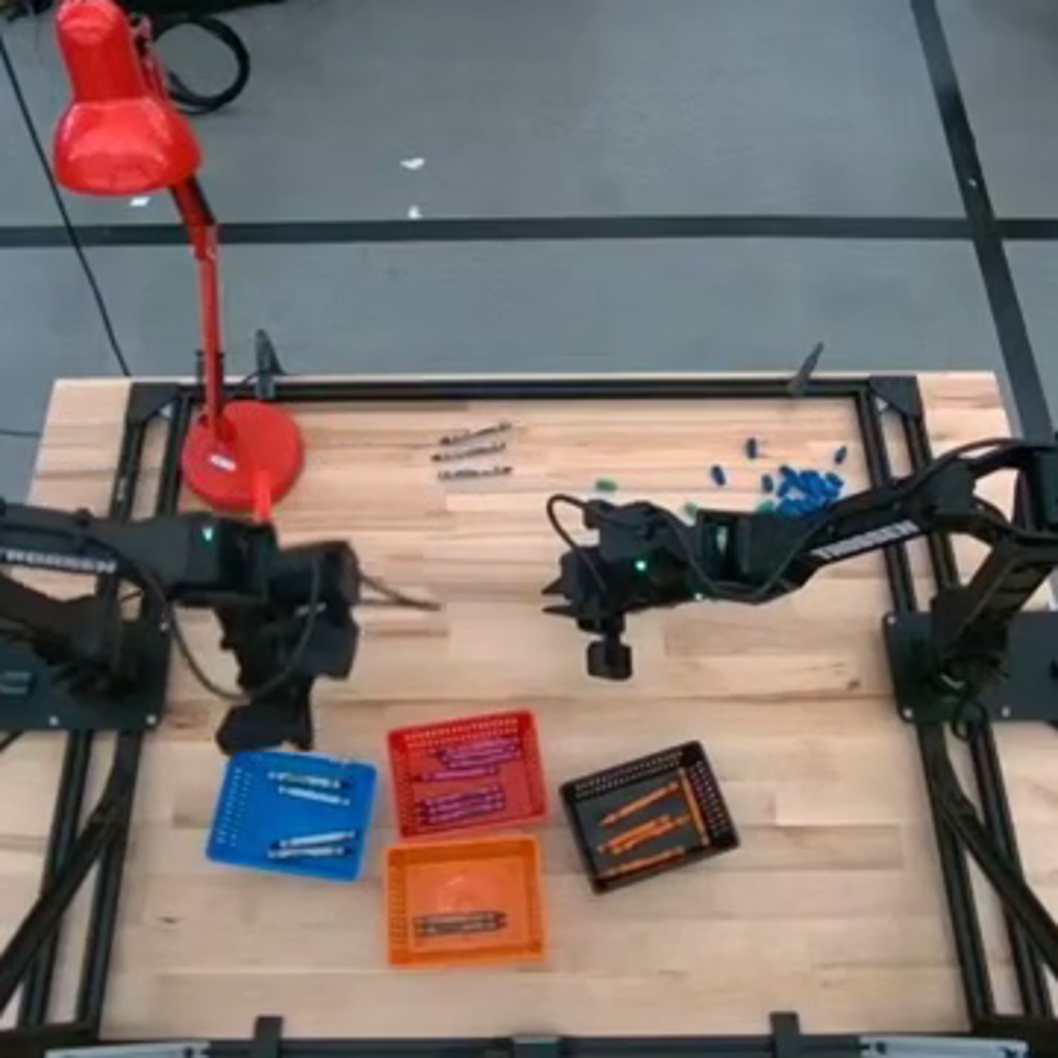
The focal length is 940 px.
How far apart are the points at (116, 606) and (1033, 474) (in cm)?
83.0
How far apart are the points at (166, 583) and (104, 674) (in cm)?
23.3
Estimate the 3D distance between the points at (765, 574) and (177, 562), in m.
0.489
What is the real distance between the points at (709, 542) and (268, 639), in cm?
40.3
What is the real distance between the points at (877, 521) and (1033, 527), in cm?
10.9
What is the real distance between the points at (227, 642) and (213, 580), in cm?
10.4
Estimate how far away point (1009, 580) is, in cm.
79.1
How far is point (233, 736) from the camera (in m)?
0.795
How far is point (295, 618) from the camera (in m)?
0.864
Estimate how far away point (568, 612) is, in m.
0.973
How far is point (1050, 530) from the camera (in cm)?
68.2
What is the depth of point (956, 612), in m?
0.904
